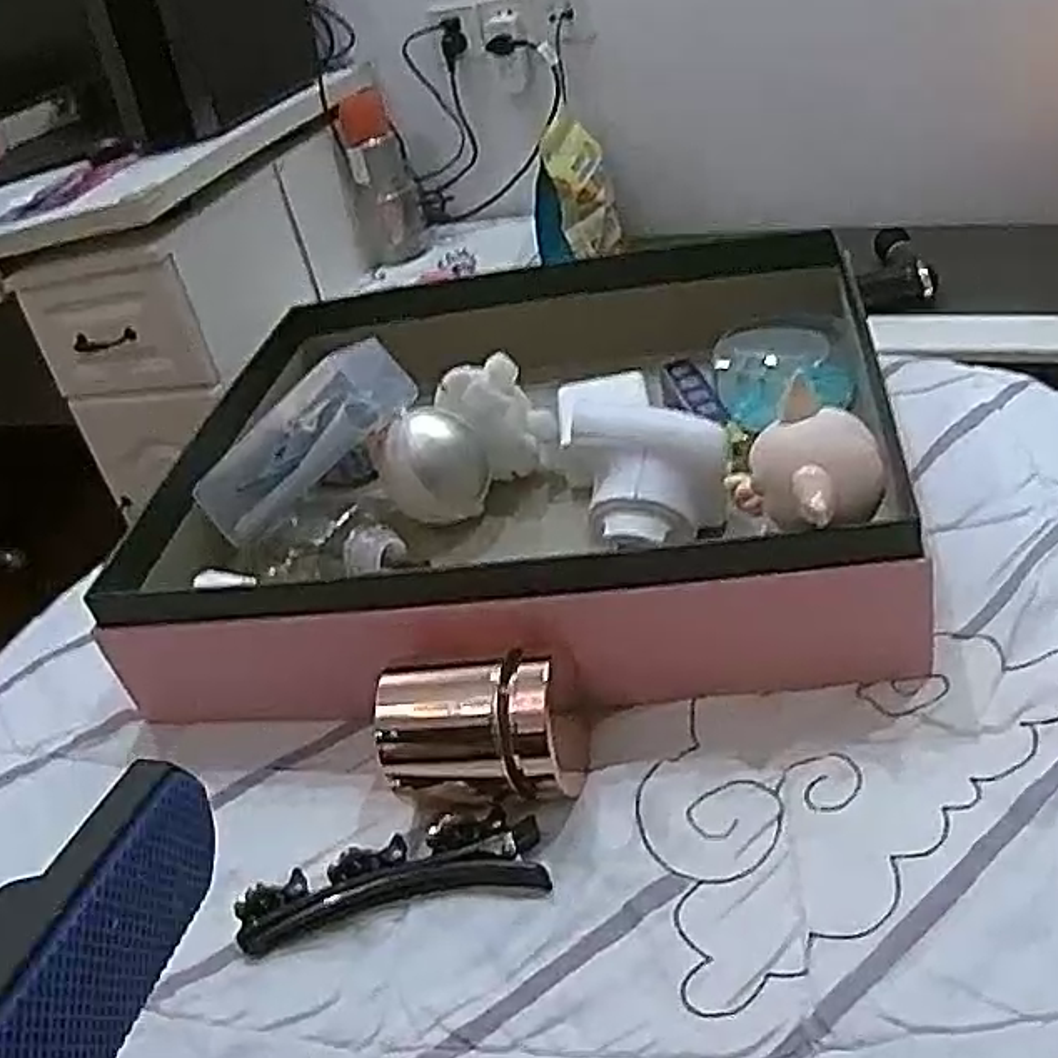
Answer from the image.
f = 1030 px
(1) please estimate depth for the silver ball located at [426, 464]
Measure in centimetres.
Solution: 39.4 centimetres
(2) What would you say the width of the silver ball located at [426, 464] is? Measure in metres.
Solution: 0.047 metres
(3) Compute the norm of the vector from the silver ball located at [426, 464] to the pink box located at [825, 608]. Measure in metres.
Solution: 0.173 metres
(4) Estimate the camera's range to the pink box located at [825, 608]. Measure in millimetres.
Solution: 295 millimetres
